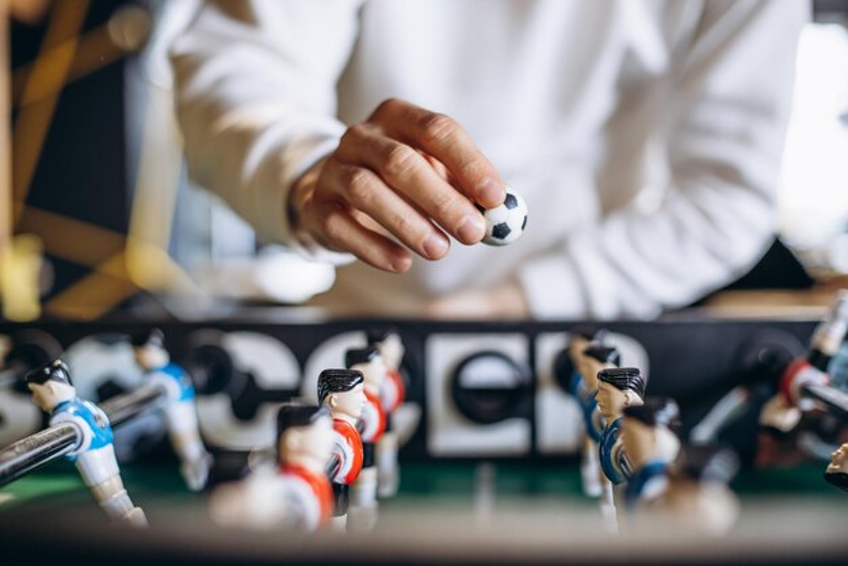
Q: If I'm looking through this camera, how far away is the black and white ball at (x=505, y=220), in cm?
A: 71.8 centimetres
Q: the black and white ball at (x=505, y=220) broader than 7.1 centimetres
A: no
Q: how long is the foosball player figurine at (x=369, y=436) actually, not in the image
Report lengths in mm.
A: 107 millimetres
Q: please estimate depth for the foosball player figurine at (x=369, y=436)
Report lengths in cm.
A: 69.5 centimetres
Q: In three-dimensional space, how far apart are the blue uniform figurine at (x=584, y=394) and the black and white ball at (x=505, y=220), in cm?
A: 12.9 centimetres
